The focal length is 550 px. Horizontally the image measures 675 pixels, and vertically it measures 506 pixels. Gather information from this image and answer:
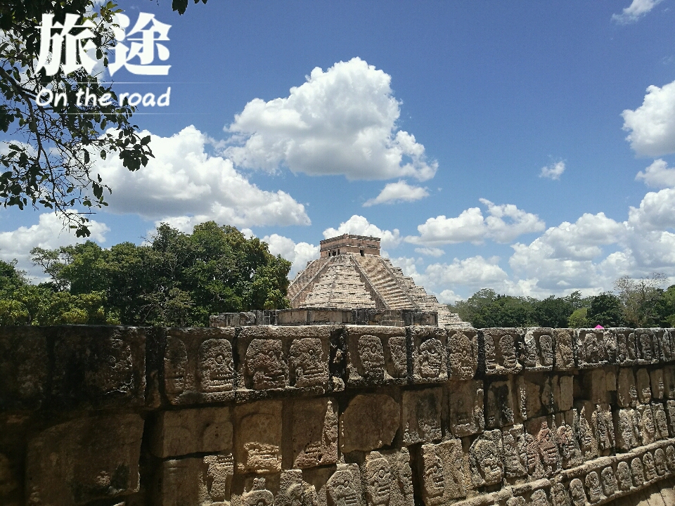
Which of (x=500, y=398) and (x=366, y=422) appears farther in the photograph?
(x=500, y=398)

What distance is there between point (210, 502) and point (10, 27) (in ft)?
9.95

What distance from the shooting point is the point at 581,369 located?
519 cm

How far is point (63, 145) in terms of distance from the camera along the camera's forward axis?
4.22 m

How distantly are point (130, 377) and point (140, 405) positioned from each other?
157mm

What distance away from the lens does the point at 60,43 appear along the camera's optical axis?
3.71m

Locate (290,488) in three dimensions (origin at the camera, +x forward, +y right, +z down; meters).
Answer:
(3.06, -0.26, 1.32)

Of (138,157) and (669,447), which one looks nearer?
(138,157)

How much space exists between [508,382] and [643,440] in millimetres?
2436

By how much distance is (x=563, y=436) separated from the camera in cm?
487

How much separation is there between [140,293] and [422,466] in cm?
2346

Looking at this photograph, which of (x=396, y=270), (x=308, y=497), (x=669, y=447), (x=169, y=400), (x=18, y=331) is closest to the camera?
(x=18, y=331)

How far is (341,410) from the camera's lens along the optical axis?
133 inches

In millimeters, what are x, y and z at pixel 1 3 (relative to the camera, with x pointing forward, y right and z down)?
(3344, -2052, -1524)

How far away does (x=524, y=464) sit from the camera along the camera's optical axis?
440 cm

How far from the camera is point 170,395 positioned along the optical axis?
8.70 feet

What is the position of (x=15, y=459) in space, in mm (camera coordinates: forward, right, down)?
(2299, -1352, 870)

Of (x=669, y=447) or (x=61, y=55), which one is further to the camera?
(x=669, y=447)

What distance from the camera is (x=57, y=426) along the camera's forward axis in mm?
2359

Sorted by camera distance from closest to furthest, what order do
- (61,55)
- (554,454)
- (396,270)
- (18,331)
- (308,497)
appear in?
1. (18,331)
2. (308,497)
3. (61,55)
4. (554,454)
5. (396,270)

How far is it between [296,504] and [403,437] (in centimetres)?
90

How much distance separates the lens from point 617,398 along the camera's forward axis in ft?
18.2

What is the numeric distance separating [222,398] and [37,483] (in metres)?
0.87
